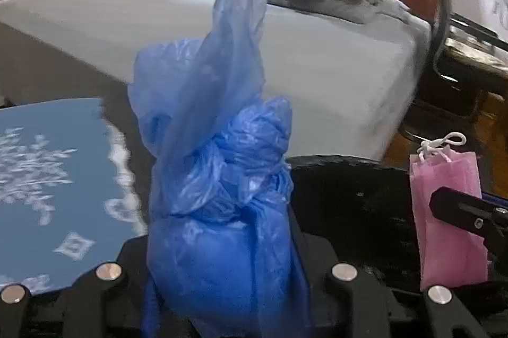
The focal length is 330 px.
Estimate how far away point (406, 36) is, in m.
1.30
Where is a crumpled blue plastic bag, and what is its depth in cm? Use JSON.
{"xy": [224, 209], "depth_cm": 8.4}
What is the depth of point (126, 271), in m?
0.08
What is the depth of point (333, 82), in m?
0.68
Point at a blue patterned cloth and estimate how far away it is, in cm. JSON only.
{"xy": [27, 187], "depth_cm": 28.7}
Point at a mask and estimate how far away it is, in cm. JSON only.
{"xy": [447, 251], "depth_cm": 14.0}
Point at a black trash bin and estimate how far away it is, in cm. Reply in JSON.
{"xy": [356, 204], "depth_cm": 34.5}
